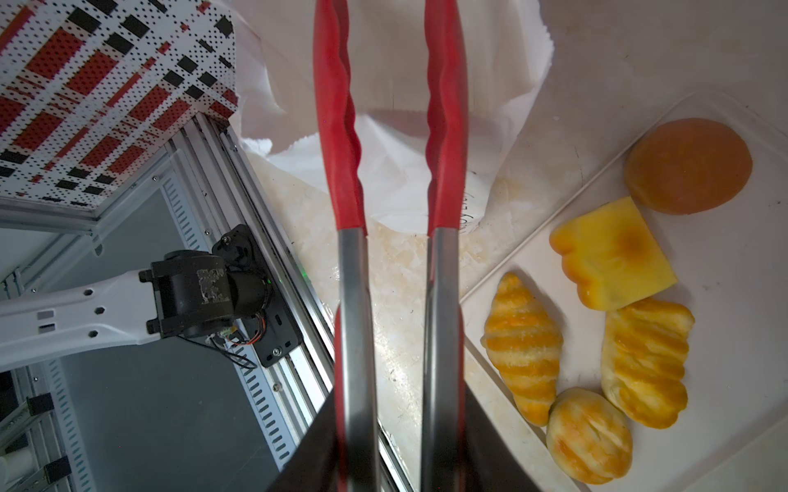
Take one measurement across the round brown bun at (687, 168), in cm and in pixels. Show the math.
Actual span ≈ 8.9 cm
Opposite edges: (676, 120), (698, 211)
Span in the image = √((698 - 676)² + (211 - 120)²) = 94 px
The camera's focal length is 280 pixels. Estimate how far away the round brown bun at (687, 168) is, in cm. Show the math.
Distance = focal length · actual span / span in the image = 280 · 8.9 / 94 = 26.5 cm
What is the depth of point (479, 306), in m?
0.344
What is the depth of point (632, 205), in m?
0.273
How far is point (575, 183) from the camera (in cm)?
33.1
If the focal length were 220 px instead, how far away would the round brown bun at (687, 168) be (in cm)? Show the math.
Distance = focal length · actual span / span in the image = 220 · 8.9 / 94 = 20.8 cm
